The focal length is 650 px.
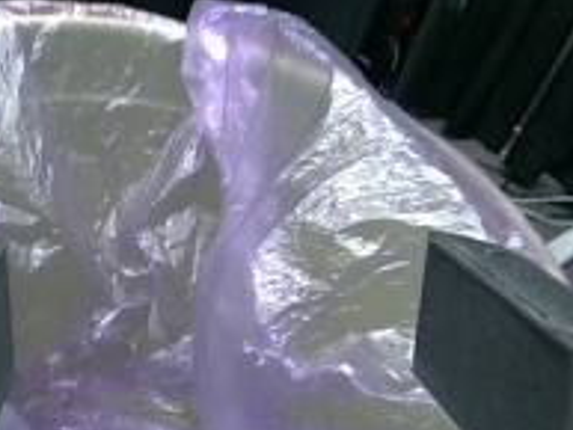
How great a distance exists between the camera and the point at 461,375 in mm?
93

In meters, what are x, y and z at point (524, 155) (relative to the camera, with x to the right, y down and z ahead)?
(0.703, -0.179, 2.143)

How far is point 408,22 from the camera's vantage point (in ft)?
6.24

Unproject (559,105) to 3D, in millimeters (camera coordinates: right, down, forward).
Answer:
(763, -314, 2039)

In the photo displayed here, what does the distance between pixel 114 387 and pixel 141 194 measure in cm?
7.6

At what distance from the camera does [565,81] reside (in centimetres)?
201.5

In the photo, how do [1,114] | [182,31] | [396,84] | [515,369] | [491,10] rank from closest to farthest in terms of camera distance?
1. [515,369]
2. [1,114]
3. [182,31]
4. [396,84]
5. [491,10]

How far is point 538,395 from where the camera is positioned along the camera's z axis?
0.08 meters

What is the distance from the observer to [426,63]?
1.65 m

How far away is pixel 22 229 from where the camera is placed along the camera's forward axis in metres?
0.20

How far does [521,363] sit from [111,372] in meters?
0.20

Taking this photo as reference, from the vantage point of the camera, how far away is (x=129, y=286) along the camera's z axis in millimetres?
242

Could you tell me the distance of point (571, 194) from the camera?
2111 mm

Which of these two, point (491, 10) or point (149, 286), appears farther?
point (491, 10)

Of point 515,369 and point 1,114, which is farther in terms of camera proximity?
point 1,114

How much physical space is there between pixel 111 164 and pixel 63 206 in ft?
0.10

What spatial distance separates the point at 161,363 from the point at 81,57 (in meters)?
0.12
